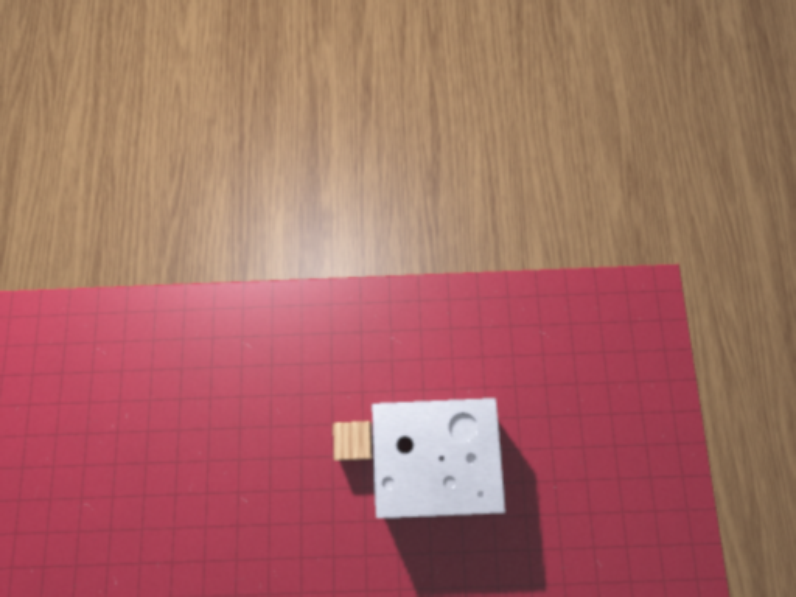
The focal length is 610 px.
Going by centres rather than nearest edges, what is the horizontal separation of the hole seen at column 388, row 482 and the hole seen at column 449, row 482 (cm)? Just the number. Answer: 5.9
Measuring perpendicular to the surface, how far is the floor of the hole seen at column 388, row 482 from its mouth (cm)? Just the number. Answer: 0.5
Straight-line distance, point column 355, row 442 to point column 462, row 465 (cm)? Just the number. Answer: 11.6
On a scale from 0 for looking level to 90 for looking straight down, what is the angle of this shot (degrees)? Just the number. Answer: 76
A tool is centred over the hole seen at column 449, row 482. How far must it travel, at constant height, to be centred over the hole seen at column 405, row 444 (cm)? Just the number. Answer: 5.5
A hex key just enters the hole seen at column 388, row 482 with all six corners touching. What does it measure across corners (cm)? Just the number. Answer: 1.2
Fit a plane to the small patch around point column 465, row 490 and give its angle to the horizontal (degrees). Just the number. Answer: 0
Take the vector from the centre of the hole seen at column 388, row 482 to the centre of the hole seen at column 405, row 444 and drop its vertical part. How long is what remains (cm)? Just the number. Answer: 3.9
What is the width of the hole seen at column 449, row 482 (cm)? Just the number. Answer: 1.2
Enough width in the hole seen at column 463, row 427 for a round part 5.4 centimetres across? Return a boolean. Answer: False
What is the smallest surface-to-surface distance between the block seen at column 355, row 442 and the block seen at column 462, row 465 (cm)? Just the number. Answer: 0.6
